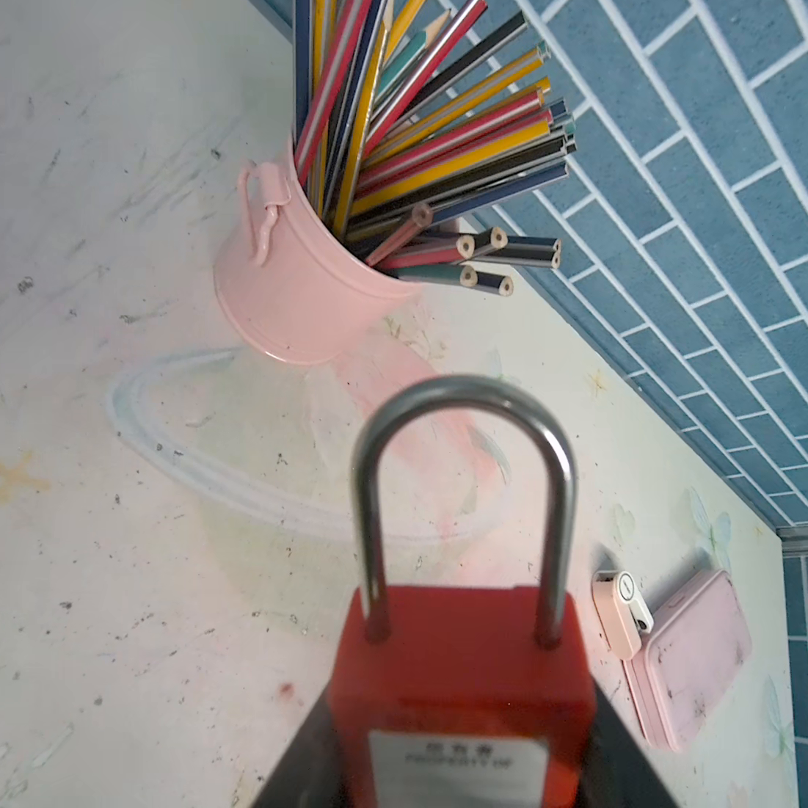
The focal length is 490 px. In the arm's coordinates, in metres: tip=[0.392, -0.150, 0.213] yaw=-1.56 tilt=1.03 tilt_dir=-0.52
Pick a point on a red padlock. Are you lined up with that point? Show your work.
Red padlock: at (461, 682)
Where the gripper would land if lowered straight down: (177, 645)
Gap right in the picture ≈ -0.017 m (as if seen from straight overhead; perspective puts the point's pixel right of the landing spot)
Gap up in the picture ≈ 0.004 m
Picture right, in the arm's axes = (cos(yaw), sin(yaw)) = (cos(-1.56), sin(-1.56)) = (0.011, -1.000)
Picture up, in the arm's axes = (-sin(yaw), cos(yaw)) = (1.000, 0.011)
Move = gap right × picture right + gap up × picture up = -0.017 × (0.011, -1.000) + 0.004 × (1.000, 0.011) = (0.004, 0.017) m
Goal = tip + move = (0.392, -0.150) + (0.004, 0.017) = (0.396, -0.133) m
Length of the move = √(0.004² + 0.017²) = 0.017 m
Lined up (within 0.02 m)? 0.017 < 0.02, so yes
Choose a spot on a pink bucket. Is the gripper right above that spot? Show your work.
Pink bucket: at (296, 285)
Where the gripper would land if lowered straight down: (177, 645)
Gap right in the picture ≈ 0.007 m
Gap up in the picture ≈ 0.153 m
Picture right, in the arm's axes = (cos(yaw), sin(yaw)) = (cos(-1.56), sin(-1.56)) = (0.011, -1.000)
Picture up, in the arm's axes = (-sin(yaw), cos(yaw)) = (1.000, 0.011)
Move = gap right × picture right + gap up × picture up = 0.007 × (0.011, -1.000) + 0.153 × (1.000, 0.011) = (0.153, -0.005) m
Goal = tip + move = (0.392, -0.150) + (0.153, -0.005) = (0.545, -0.155) m
Length of the move = √(0.153² + (-0.005)²) = 0.153 m
Lined up (within 0.02 m)? 0.153 ≥ 0.02, so no
